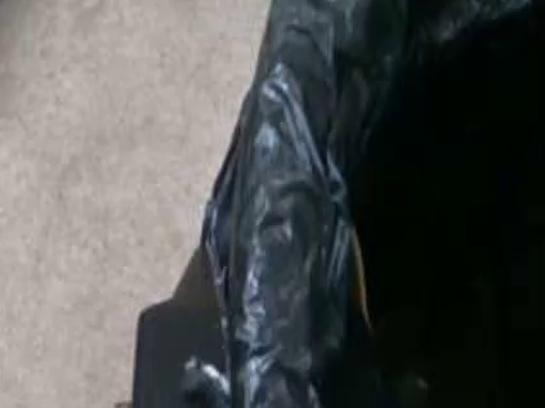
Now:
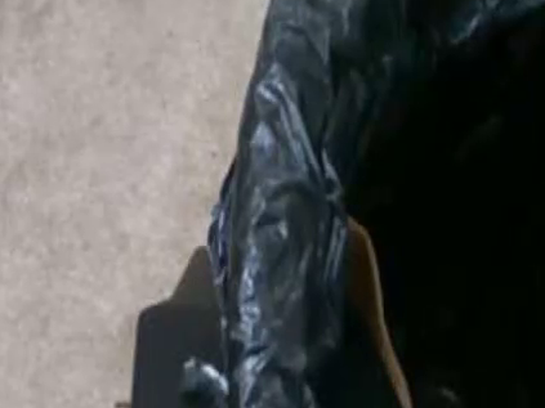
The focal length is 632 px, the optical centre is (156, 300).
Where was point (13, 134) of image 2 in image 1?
[68, 130]
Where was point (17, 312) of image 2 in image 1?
[73, 304]
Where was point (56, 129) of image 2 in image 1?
[110, 126]
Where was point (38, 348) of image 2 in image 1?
[94, 340]
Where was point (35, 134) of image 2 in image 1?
[89, 131]
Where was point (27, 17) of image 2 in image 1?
[81, 15]
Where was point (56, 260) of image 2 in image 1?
[111, 255]
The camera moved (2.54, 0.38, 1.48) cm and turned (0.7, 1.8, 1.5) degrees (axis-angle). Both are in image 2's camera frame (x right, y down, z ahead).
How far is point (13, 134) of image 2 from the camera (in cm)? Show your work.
Same point in image 1: (68, 130)
Lens distortion: small, but non-square pixels can throw off triangulation
Depth: about 55.8 cm
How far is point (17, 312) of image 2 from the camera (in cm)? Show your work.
Same point in image 1: (73, 304)
Lens distortion: small
Without the rotation = (73, 304) rotated by (-0.7, -1.8, -1.5) degrees = (53, 314)
Parallax in x = 53 - 17 = 36 px
Pixels from centre = 53 - 156 = -103 px
Depth = (focal length * move right - pixels from centre * move ahead) / parallax = (632 * 2.54 - (-103) * 1.48) / 36 = (1605.28 - (-152.44)) / 36 = 1757.72 / 36 = 48.8 cm
